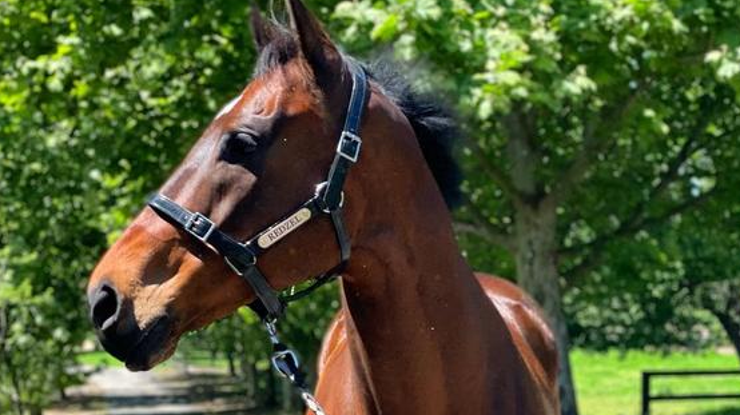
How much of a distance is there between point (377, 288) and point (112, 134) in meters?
9.43

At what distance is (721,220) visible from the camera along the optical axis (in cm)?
1522

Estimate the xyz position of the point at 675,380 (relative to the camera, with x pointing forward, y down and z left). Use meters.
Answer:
(35.47, 5.39, -9.48)

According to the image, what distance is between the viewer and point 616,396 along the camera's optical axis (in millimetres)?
32881

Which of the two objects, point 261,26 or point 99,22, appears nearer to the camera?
point 261,26

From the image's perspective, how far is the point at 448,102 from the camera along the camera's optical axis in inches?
129

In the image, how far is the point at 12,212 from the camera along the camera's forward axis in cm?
1449

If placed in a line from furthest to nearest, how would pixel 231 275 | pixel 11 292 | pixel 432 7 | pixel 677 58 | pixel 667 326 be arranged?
pixel 667 326 > pixel 11 292 > pixel 677 58 > pixel 432 7 > pixel 231 275

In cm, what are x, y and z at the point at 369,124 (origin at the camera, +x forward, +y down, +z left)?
(281, -20, 0)

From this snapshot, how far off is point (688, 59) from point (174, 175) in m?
8.07

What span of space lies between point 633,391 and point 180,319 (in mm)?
33394

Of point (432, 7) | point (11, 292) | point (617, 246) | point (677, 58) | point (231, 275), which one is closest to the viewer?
point (231, 275)

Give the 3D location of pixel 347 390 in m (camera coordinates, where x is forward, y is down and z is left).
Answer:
(3.20, 0.51, 0.06)

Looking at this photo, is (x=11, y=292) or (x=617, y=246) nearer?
(x=11, y=292)

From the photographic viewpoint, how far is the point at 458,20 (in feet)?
27.7

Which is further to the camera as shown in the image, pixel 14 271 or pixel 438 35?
pixel 14 271

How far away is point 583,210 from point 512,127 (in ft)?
9.89

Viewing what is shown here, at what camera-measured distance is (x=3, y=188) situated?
1425cm

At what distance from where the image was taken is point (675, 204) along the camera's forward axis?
1493cm

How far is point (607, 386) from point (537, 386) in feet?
115

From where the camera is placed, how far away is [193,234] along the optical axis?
2.50 metres

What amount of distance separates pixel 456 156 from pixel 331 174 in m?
0.66

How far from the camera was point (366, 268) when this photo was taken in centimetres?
281
